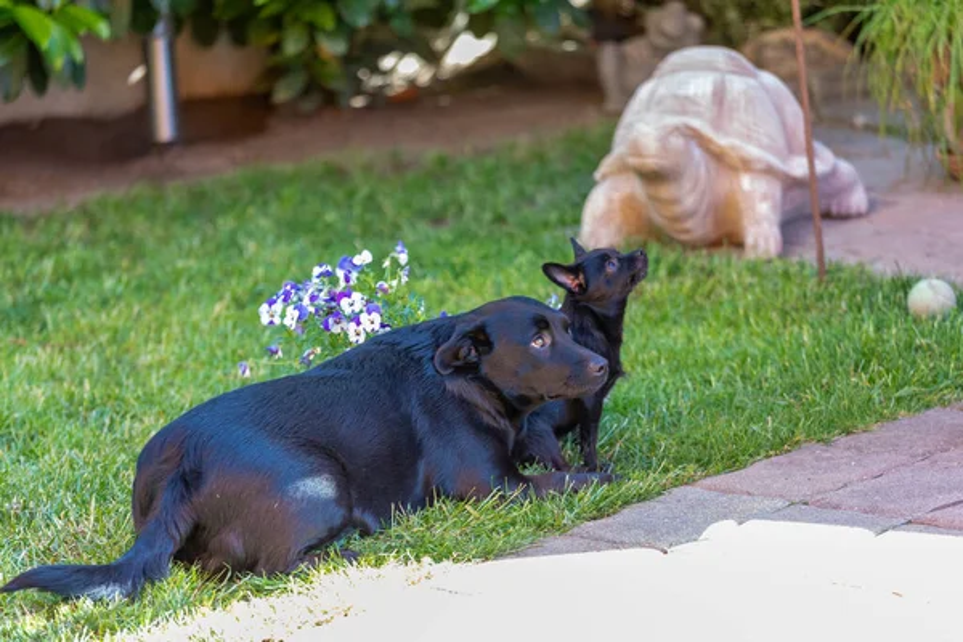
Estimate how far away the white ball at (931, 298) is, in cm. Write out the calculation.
Edges: (907, 298), (956, 298)
Real size ~ 19.9 cm
Size in pixels = 956 - 907 = 49 px
Focal length ~ 3100 px
Depth = focal length * real size / size in pixels = 3100 * 19.9 / 49 = 1259.0 cm
